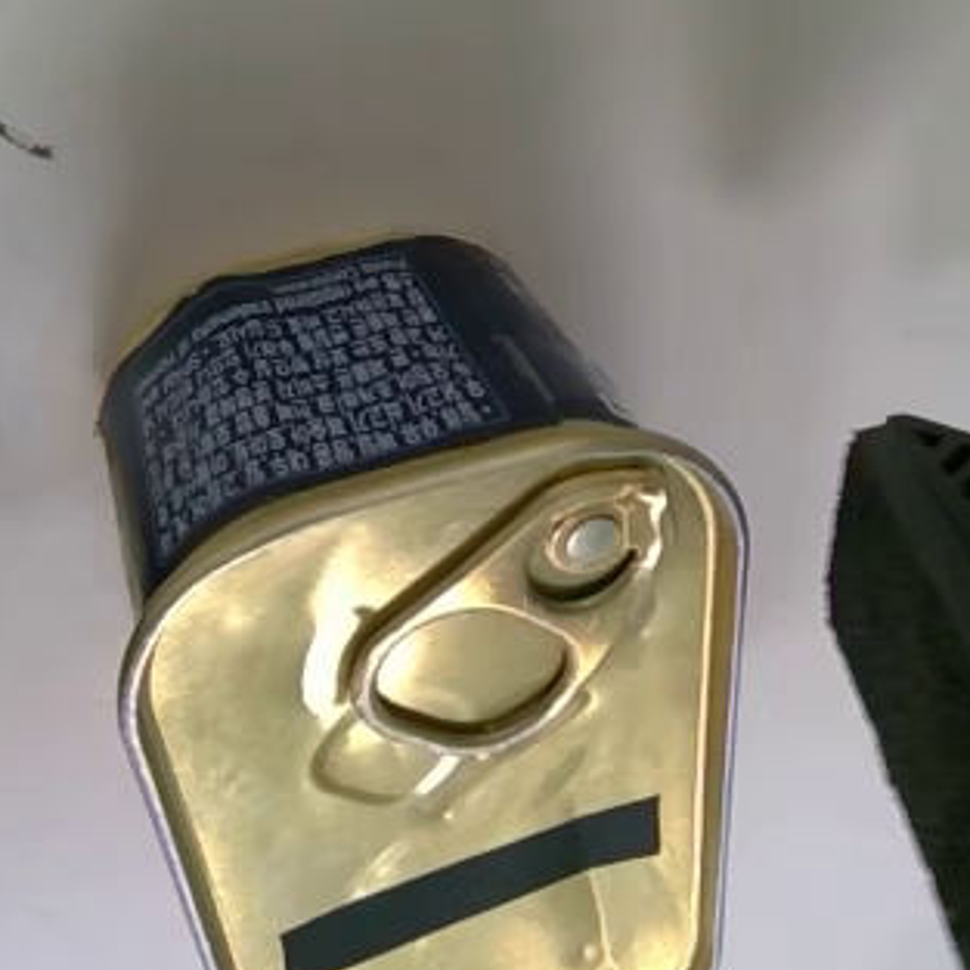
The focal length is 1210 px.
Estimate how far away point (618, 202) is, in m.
0.14
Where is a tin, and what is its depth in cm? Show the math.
Pixel: (432, 664)
Endpoints: (123, 699), (732, 655)
Size in the image = sqrt((732 - 123)**2 + (699 - 655)**2) = 611 px
Real size ~ 5.4 cm
Depth = focal length * real size / size in the image = 1210 * 5.4 / 611 = 10.7 cm
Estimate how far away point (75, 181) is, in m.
0.12
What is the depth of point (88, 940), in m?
0.18
